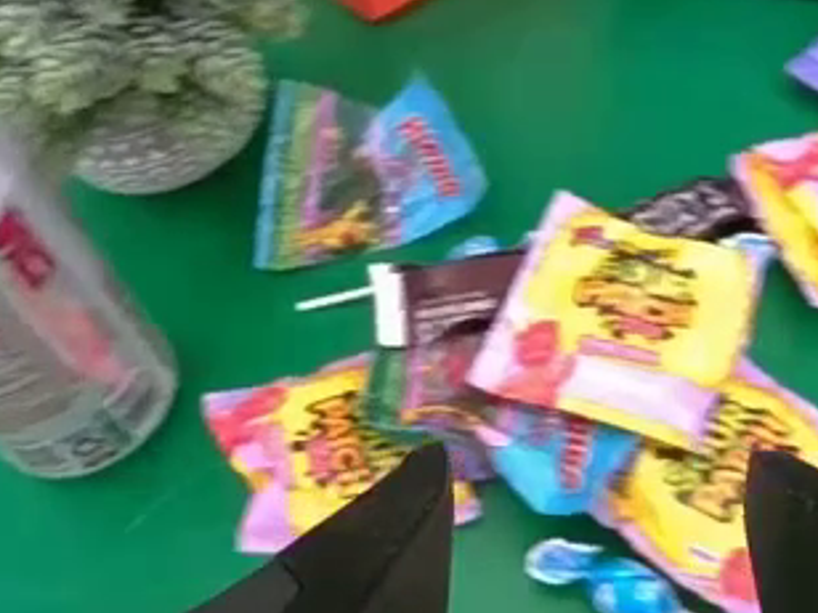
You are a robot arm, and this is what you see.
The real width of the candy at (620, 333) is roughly 2.9 inches.
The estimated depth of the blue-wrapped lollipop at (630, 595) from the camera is 9.3 inches.
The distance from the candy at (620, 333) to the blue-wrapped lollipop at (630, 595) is 3.1 inches.
